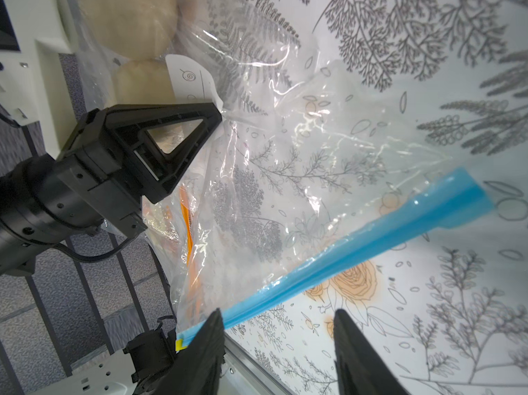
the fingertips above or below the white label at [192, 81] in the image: below
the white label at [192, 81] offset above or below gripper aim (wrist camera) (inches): 3 up
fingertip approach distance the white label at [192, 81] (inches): 5
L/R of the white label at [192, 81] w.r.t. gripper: left
